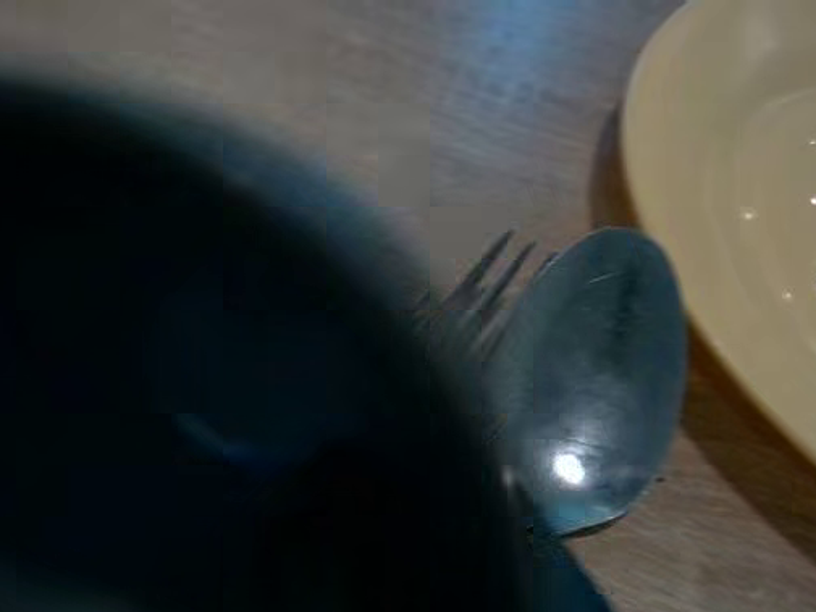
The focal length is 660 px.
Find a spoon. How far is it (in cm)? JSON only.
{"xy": [585, 380], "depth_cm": 11.4}
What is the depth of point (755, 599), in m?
0.115
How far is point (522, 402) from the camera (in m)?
0.114
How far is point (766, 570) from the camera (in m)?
0.117
